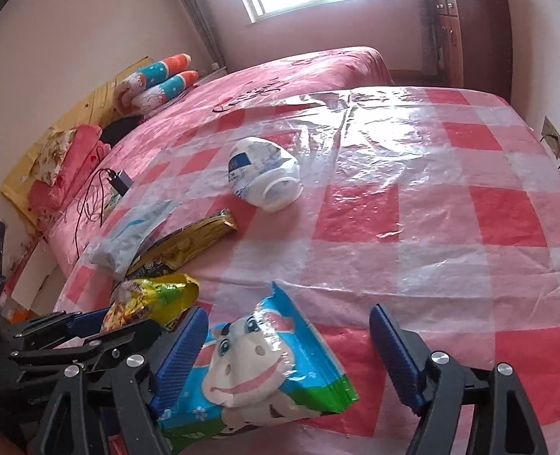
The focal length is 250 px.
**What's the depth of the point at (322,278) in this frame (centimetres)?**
14.3 centimetres

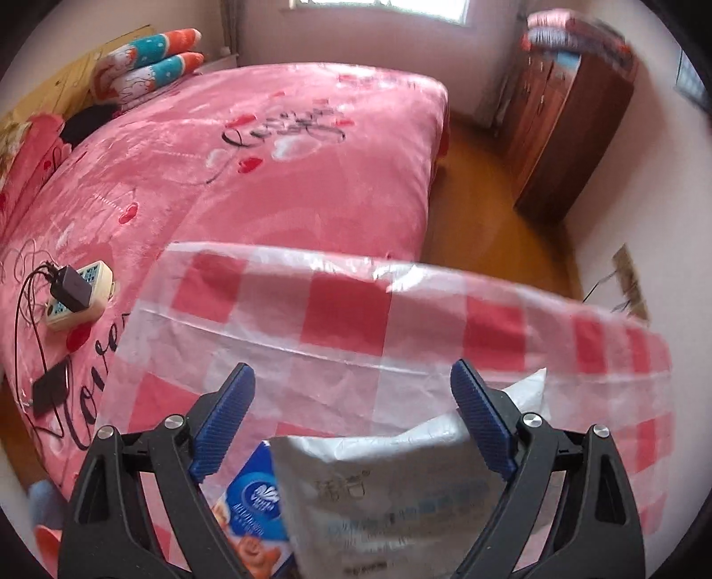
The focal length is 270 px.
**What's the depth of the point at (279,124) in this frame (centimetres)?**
54.4 centimetres

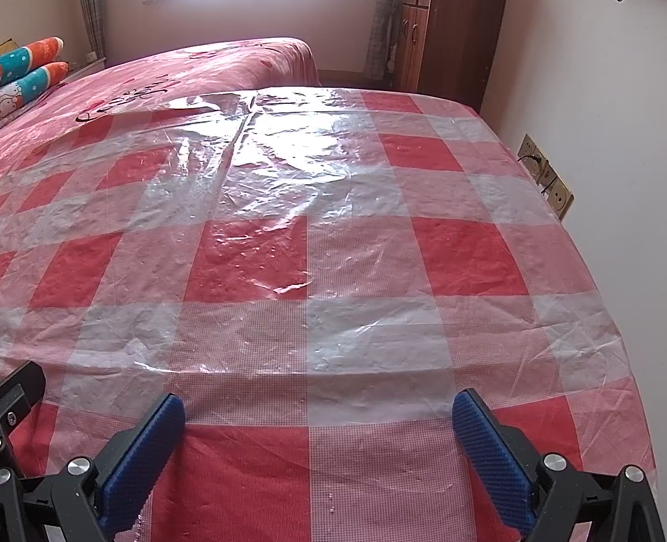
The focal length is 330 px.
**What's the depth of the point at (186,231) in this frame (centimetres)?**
17.0 centimetres

